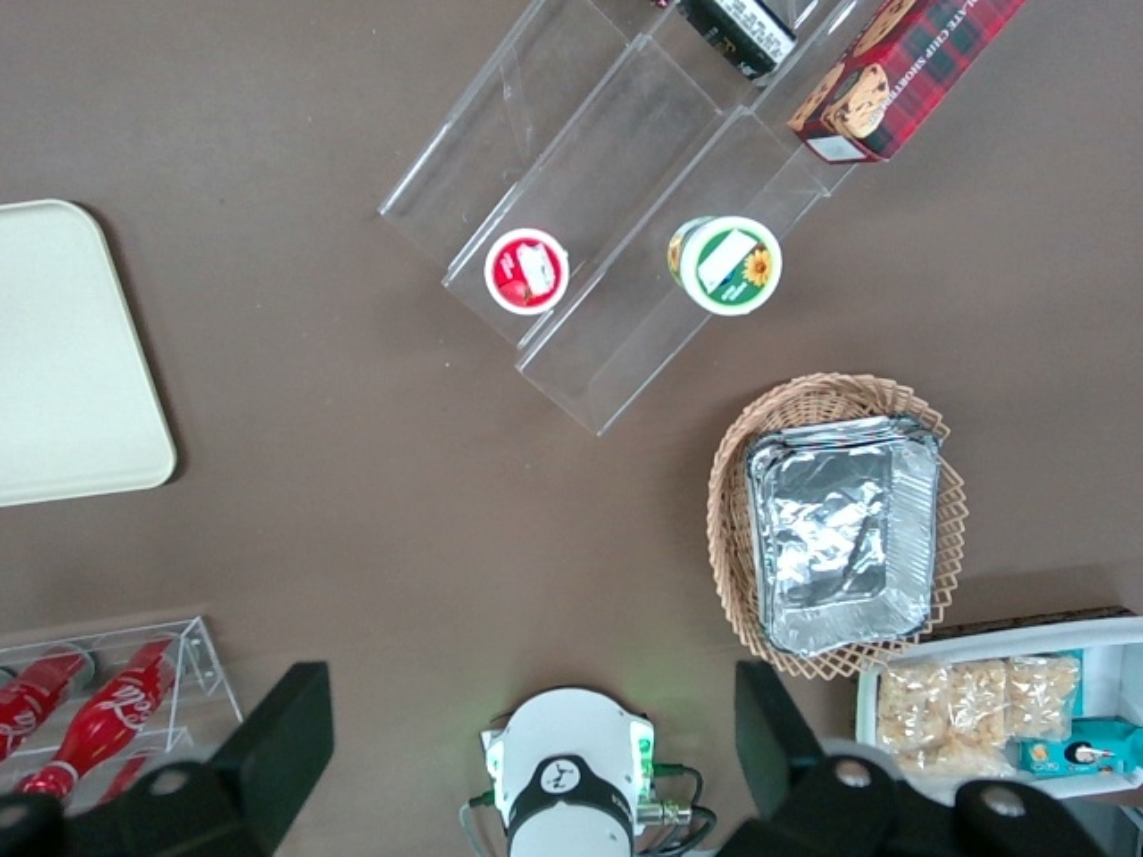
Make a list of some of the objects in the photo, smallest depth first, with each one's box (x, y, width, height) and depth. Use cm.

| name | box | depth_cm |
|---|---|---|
| white tub with green lid | [668, 216, 114, 100] | 40.1 |
| white and red cup | [484, 229, 86, 87] | 42.1 |
| clear acrylic stepped rack | [380, 0, 500, 434] | 56.3 |
| clear plastic bin | [518, 109, 305, 323] | 59.8 |
| foil-wrapped tray | [745, 416, 194, 241] | 61.3 |
| round wicker basket | [707, 375, 261, 303] | 62.8 |
| packaged beige snack | [877, 664, 71, 89] | 68.5 |

